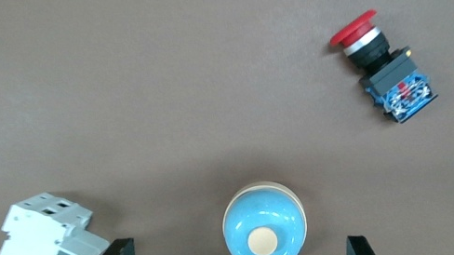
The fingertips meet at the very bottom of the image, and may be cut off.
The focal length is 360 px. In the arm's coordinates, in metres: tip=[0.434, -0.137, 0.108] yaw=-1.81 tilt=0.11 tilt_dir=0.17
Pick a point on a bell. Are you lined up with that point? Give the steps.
Bell: at (265, 225)
Where the gripper would land: (253, 194)
Error right in the picture ≈ 0.009 m
Error up in the picture ≈ -0.018 m
Picture right, in the arm's axes = (cos(yaw), sin(yaw)) = (cos(-1.81), sin(-1.81)) = (-0.237, -0.972)
Picture up, in the arm's axes = (-sin(yaw), cos(yaw)) = (0.972, -0.237)
Move = error right × picture right + error up × picture up = 0.009 × (-0.237, -0.972) + (-0.018) × (0.972, -0.237) = (-0.020, -0.004) m
Target = tip + move = (0.434, -0.137) + (-0.020, -0.004) = (0.414, -0.141) m
Length of the move = √((-0.020)² + (-0.004)²) = 0.02040 m
Lined up (within 0.02 m)? 0.02040 ≥ 0.02, so no
